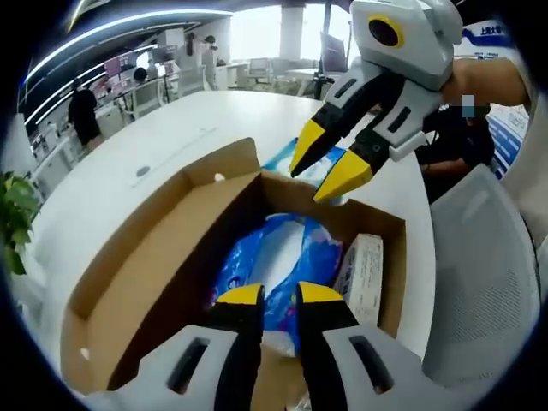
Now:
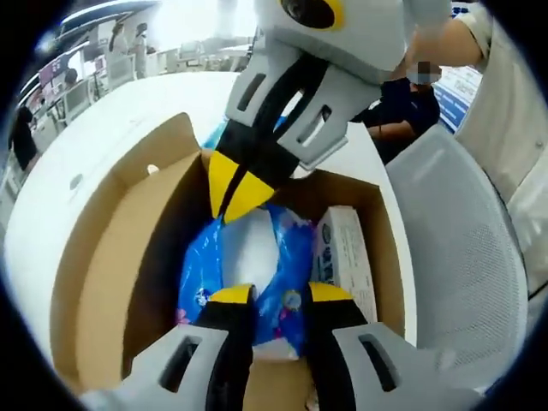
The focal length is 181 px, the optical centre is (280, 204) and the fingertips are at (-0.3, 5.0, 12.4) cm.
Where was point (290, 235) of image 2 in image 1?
[317, 248]
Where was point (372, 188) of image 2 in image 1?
[398, 222]
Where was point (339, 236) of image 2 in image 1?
[360, 259]
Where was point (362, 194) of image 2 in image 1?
[389, 225]
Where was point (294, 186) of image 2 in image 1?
[332, 210]
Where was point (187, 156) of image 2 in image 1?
[249, 173]
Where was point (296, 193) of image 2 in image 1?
[333, 216]
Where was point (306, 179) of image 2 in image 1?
[342, 206]
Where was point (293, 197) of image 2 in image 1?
[330, 220]
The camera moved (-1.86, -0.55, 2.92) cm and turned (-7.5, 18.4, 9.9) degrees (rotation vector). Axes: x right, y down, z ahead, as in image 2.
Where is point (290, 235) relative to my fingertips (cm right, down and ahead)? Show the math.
Match in image 1: (317, 248)
Lens distortion: too large to triangulate
Estimated depth ~ 13.0 cm
Right of the camera = (x - centre x) * depth / focal length = (290 - 280) * 13.0 / 181 = 0.7 cm
Down from the camera = (y - centre y) * depth / focal length = (235 - 204) * 13.0 / 181 = 2.2 cm
From the fingertips = (right, down, depth) - fingertips = (0.7, 2.2, 13.0) - (-0.3, 5.0, 12.4) = (1.0, -2.8, 0.6) cm
Between the fingers? no
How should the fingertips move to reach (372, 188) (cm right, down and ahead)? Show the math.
Match in image 1: (398, 222)
Lens distortion: too large to triangulate
Estimated depth ~ 13.9 cm
Right of the camera ~ 7.7 cm
Down from the camera ~ -1.3 cm
From the fingertips = (right, down, depth) - fingertips = (7.7, -1.3, 13.9) - (-0.3, 5.0, 12.4) = (8.0, -6.3, 1.5) cm
Between the fingers? no
